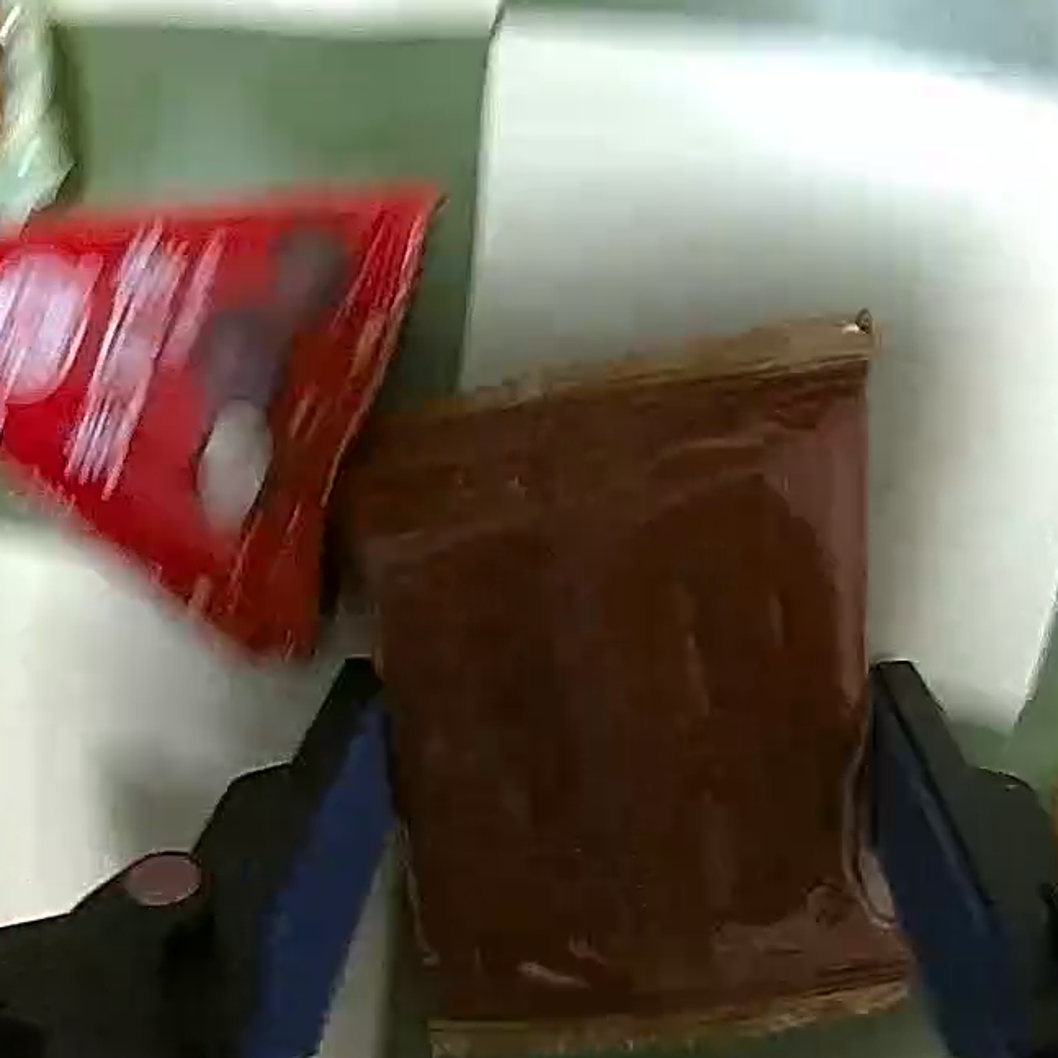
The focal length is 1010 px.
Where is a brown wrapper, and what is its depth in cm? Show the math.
Pixel: (618, 571)
Opposite edges: (392, 746), (866, 662)
Span in pixels = sqrt((866 - 392)**2 + (746 - 662)**2) = 481 px
Real span ~ 5.5 cm
Depth = focal length * real span / span in pixels = 1010 * 5.5 / 481 = 11.5 cm
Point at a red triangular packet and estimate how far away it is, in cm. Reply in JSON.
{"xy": [174, 380], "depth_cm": 11.5}
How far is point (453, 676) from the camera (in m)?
0.110
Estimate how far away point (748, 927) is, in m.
0.111
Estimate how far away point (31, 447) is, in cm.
11.5
